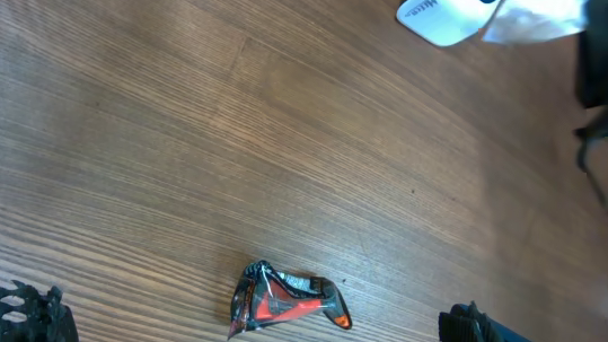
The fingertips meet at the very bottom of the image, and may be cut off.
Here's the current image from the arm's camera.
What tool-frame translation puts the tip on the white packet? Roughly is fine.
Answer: right 25 cm, up 7 cm, forward 29 cm
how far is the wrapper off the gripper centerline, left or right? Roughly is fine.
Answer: right 2 cm
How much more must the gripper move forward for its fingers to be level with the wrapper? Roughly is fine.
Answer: 19 cm
